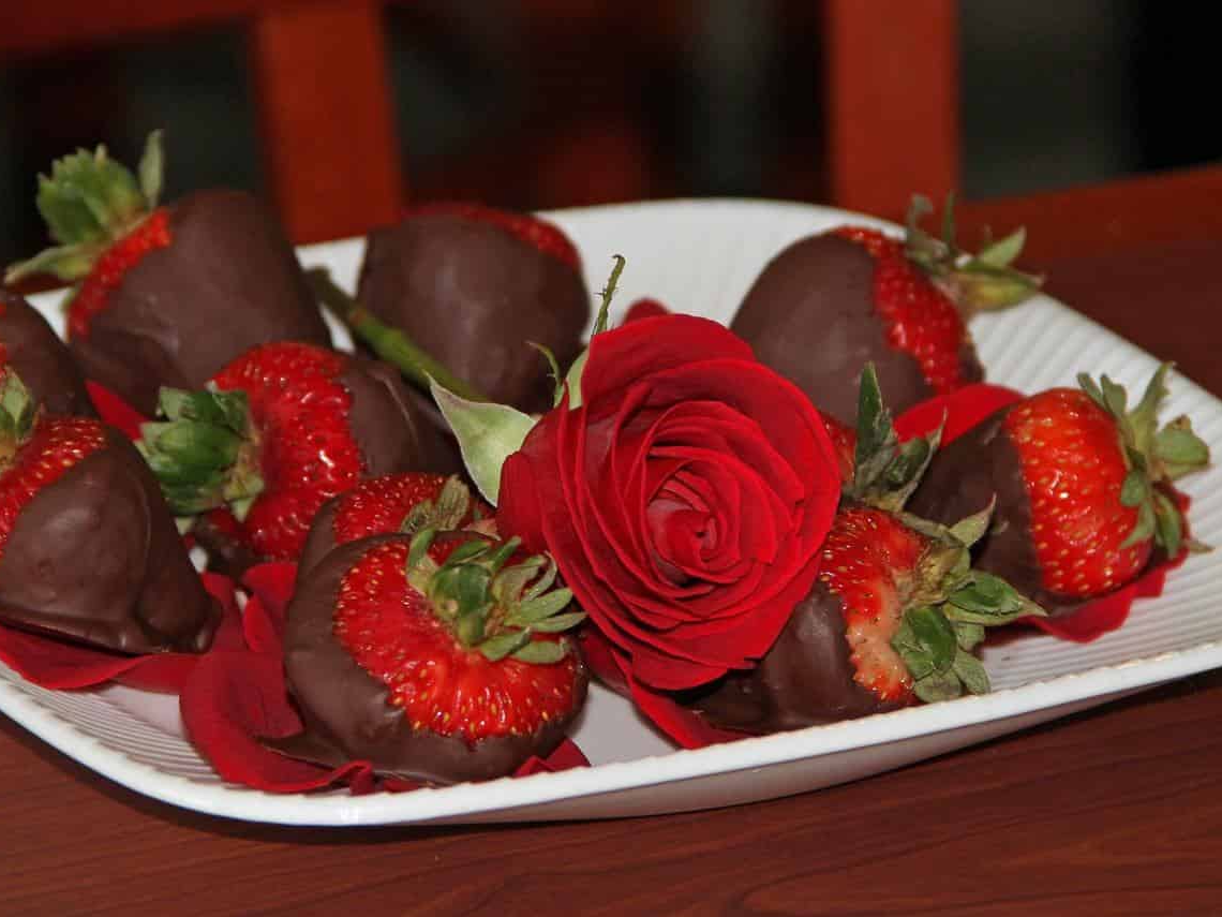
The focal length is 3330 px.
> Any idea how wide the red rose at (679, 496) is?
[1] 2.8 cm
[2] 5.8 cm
[2]
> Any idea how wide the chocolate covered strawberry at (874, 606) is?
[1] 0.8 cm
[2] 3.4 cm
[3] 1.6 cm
[2]
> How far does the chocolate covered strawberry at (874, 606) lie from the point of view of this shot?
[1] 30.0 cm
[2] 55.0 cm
[2]
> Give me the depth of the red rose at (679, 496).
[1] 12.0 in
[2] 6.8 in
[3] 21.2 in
[3]
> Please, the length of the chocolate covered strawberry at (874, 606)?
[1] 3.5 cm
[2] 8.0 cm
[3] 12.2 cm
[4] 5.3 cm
[4]
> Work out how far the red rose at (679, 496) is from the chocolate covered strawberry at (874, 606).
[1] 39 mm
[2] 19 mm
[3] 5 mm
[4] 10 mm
[1]
